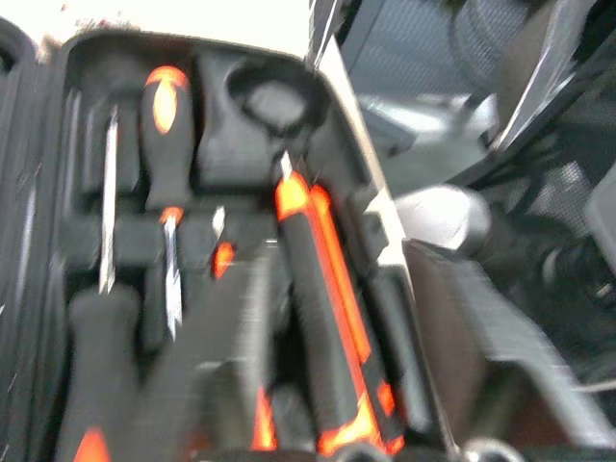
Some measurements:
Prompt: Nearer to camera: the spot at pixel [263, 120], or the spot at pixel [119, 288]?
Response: the spot at pixel [119, 288]

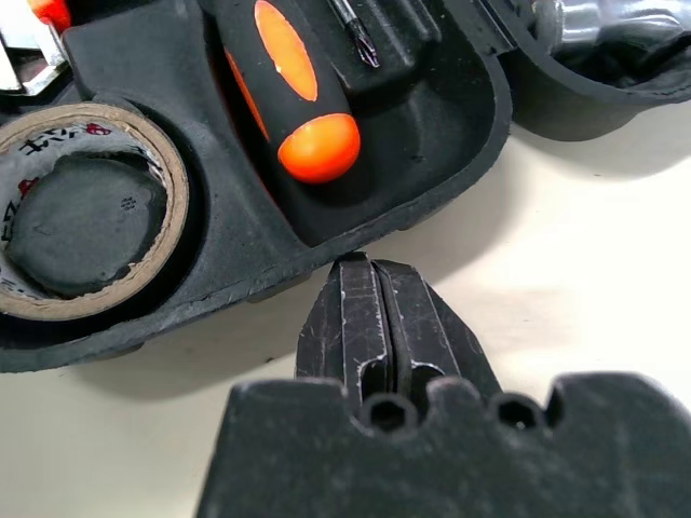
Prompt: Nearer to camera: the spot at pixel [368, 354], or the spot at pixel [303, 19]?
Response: the spot at pixel [368, 354]

